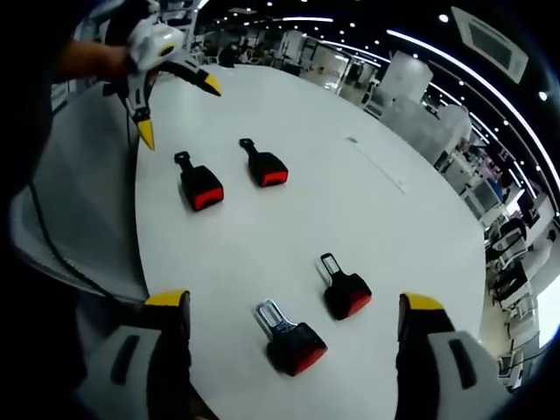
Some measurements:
Query: Is pixel (395, 262) nearer to the camera than pixel (306, 314), or the other way round?
Result: Pretty sure it's pixel (306, 314).
Query: Is pixel (174, 184) nearer to the camera than pixel (224, 88), or the other way round?
Result: Pretty sure it's pixel (174, 184).
Query: Is pixel (384, 87) nearer to the camera than pixel (351, 174), or the other way round?
Result: Pretty sure it's pixel (351, 174).
Query: What distance is pixel (400, 199) from the camera at?
Result: Somewhere near 421 mm.
Query: how far apart pixel (351, 174) and pixel (224, 88)
Result: I'd say 653 mm.
Query: Using depth, how far is pixel (306, 314) from pixel (384, 87)?
Result: Looks like 5477 mm.
